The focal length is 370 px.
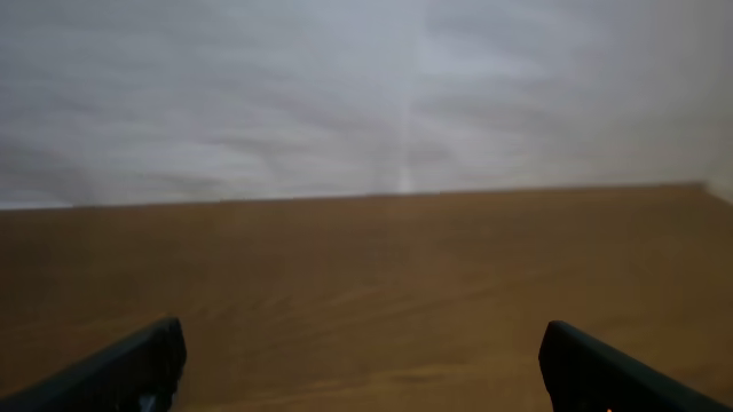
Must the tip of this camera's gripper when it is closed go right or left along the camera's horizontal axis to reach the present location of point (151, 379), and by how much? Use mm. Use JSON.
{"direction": "left", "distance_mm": 48}

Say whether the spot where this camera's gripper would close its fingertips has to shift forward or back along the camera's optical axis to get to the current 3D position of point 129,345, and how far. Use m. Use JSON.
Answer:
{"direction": "back", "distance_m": 0.018}

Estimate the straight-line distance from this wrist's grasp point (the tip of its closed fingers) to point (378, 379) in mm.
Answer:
278

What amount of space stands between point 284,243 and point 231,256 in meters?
0.076

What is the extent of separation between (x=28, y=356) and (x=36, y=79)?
37.2 centimetres

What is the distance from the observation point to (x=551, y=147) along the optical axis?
753 mm

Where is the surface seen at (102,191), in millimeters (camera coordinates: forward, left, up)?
(593, 412, 24)

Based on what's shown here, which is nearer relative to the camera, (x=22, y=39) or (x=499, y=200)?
(x=22, y=39)

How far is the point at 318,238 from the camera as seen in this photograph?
0.555m

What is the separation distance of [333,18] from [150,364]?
0.567 metres

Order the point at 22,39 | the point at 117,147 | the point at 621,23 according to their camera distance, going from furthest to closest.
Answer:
1. the point at 621,23
2. the point at 117,147
3. the point at 22,39

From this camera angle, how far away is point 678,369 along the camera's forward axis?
37.5cm

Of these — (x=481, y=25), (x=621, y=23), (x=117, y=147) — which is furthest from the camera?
(x=621, y=23)

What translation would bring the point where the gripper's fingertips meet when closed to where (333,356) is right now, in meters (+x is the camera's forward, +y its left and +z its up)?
(0.268, 0.024, -0.111)

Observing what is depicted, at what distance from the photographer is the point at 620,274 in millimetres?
519

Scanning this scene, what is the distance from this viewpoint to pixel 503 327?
1.353 feet

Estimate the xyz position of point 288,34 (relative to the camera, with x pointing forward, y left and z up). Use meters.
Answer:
(0.549, 0.104, 0.256)

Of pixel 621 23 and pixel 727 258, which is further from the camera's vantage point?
pixel 621 23

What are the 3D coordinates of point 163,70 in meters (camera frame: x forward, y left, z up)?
(0.531, 0.281, 0.197)

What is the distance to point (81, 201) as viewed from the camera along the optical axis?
1.946ft

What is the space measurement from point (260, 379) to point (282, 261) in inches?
7.21

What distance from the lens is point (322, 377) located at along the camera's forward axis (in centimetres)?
34.3

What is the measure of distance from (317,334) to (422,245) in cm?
23.1

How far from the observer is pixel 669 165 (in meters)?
0.852

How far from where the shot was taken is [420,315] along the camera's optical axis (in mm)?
423

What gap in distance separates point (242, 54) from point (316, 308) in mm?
384

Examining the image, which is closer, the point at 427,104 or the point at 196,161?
the point at 196,161
